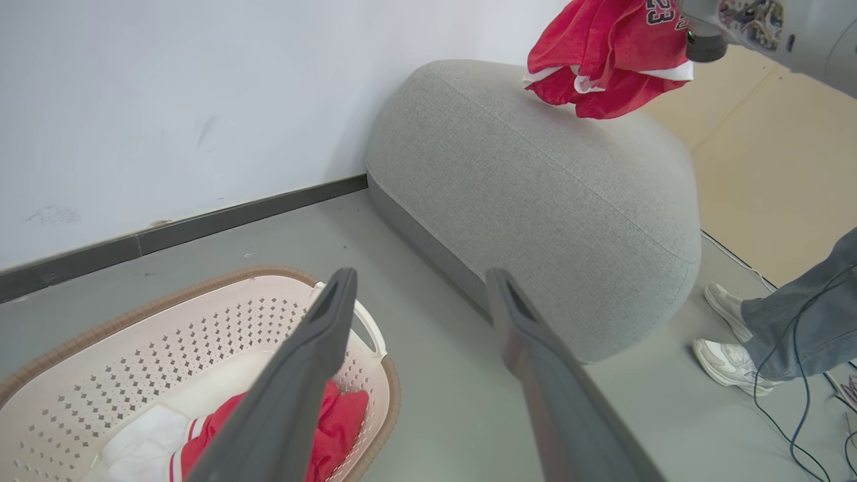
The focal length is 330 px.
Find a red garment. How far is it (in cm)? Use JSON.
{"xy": [606, 53], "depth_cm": 40.2}
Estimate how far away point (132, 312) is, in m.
0.279
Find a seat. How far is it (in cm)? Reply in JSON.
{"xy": [535, 181], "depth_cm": 46.4}
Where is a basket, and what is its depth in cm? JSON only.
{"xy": [134, 348], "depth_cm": 29.3}
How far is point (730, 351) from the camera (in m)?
0.844
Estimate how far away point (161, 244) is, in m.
0.482
